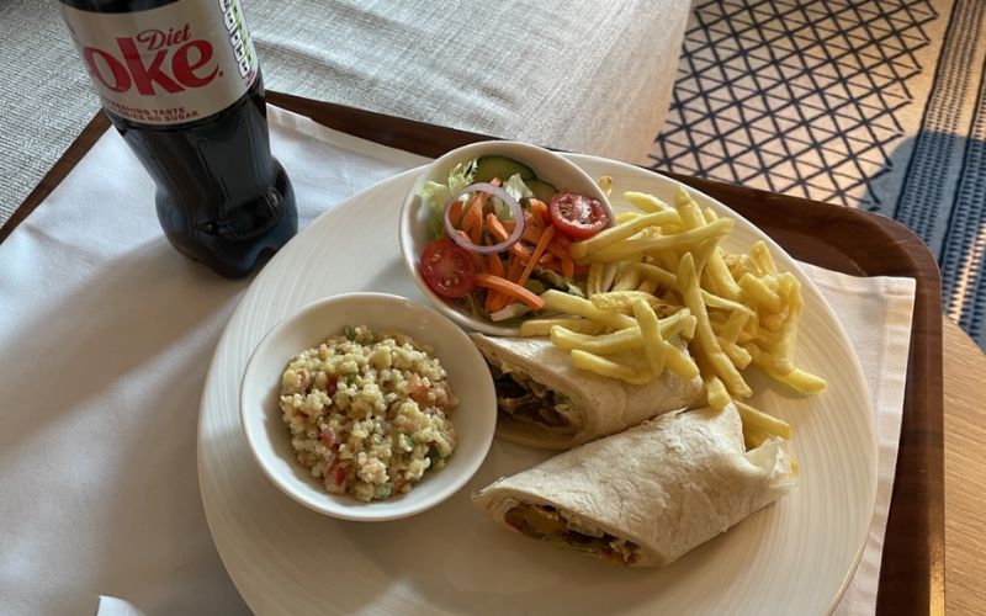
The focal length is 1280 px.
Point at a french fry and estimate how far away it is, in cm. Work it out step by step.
Position in the image: (706, 332)
Endpoints: (682, 258), (736, 397)
Size in the image = √((736 - 682)² + (397 - 258)²) = 149 px
True size ≈ 6.4 cm
Distance = focal length × true size / size in the image = 1280 × 6.4 / 149 = 55.0 cm
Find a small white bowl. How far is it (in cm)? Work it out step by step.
Position in the image: (375, 318)
Endpoints: (239, 397), (496, 404)
Size in the image = √((496 - 239)² + (404 - 397)²) = 257 px
True size ≈ 10.6 cm
Distance = focal length × true size / size in the image = 1280 × 10.6 / 257 = 52.8 cm
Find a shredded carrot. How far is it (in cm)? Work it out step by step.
Position in the image: (509, 290)
Endpoints: (476, 275), (544, 304)
Size in the image = √((544 - 476)² + (304 - 275)²) = 74 px
True size ≈ 3.2 cm
Distance = focal length × true size / size in the image = 1280 × 3.2 / 74 = 55.4 cm
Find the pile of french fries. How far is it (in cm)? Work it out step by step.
Position in the image: (680, 307)
Endpoints: (572, 255), (823, 381)
Size in the image = √((823 - 572)² + (381 - 255)²) = 281 px
True size ≈ 12.2 cm
Distance = focal length × true size / size in the image = 1280 × 12.2 / 281 = 55.6 cm
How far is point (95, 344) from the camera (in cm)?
59.1
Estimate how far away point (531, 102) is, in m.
0.752
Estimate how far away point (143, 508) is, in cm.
54.0
